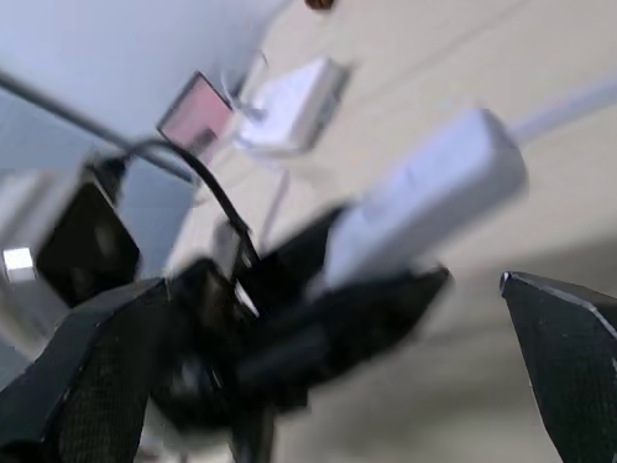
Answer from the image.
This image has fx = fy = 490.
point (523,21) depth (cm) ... 27
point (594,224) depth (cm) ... 18
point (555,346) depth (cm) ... 8
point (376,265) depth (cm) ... 13
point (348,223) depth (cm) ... 14
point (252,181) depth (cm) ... 52
